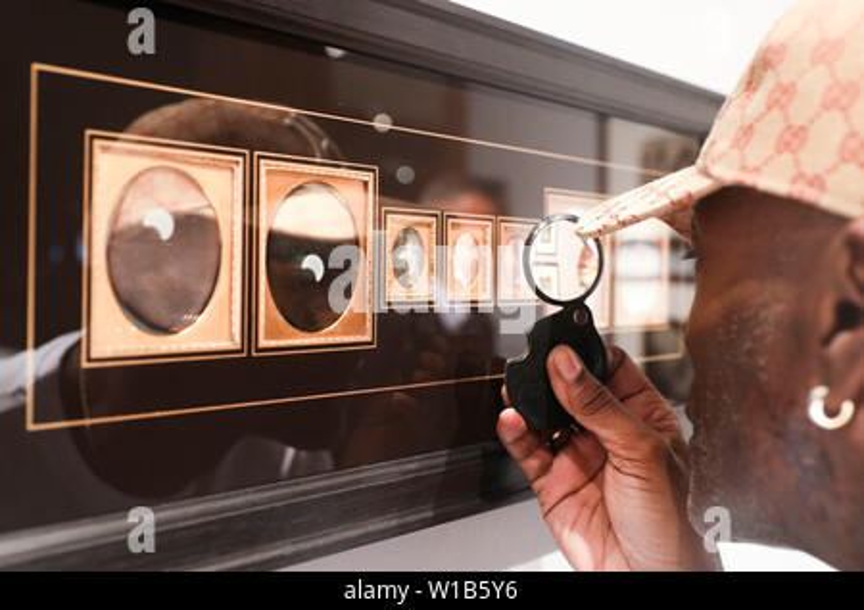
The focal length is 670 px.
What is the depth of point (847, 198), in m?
0.226
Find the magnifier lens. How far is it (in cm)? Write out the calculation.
Location: (563, 261)
Opposite edges: (555, 221), (571, 300)
Apparent size = √((571 − 555)² + (300 − 221)²) = 81 px
Physical size ≈ 3.9 cm
Distance from the camera = focal length × physical size ÷ apparent size = 670 × 3.9 ÷ 81 = 32.3 cm
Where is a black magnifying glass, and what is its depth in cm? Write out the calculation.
Location: (569, 327)
Opposite edges: (542, 430), (571, 215)
Apparent size = √((571 − 542)² + (430 − 215)²) = 217 px
Physical size ≈ 10.4 cm
Distance from the camera = focal length × physical size ÷ apparent size = 670 × 10.4 ÷ 217 = 32.1 cm
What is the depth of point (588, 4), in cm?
34.8
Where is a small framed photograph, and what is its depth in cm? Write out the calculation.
Location: (162, 250)
Opposite edges: (162, 359), (164, 140)
Apparent size = √((164 − 162)² + (359 − 140)²) = 219 px
Physical size ≈ 7.9 cm
Distance from the camera = focal length × physical size ÷ apparent size = 670 × 7.9 ÷ 219 = 24.2 cm
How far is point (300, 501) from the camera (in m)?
0.270
